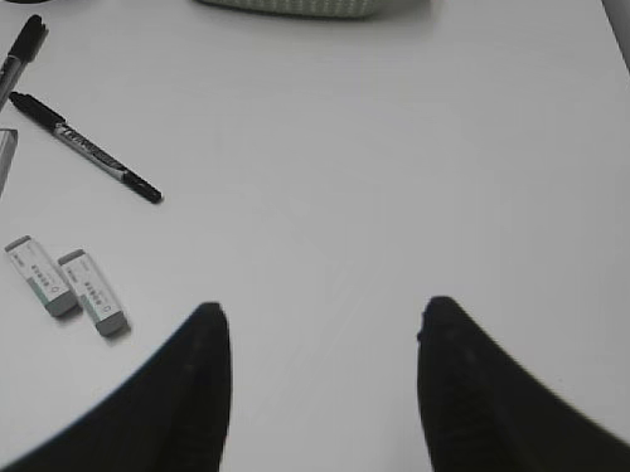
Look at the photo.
Estimate the distance from the camera to the spot at 121,461. Measure in cm. Tell me briefly.
Answer: Estimated at 7.1 cm.
Depth order question: does the spot at 402,405 come after the spot at 398,106 going away from the camera? True or false?
Answer: false
From the spot at 121,461, how far is the spot at 402,405? Measure in cm. Tell me briefly.
Answer: Approximately 28.3 cm.
Depth ordering question: the spot at 29,392 in front of the spot at 37,132 relative to the camera? True or false?
Answer: true
Which object lies further away from the lens, the spot at 529,79 or the spot at 321,410? Tell me briefly.
Answer: Farther: the spot at 529,79
What's the straight distance from the spot at 29,392 over to the spot at 321,410? Measure in cm. Tell me briefly.
Answer: Just about 15.3 cm.
Between the spot at 529,79 and the spot at 398,106, how far is it? Measure in cm. Tell me briefly.
Answer: Approximately 11.1 cm.
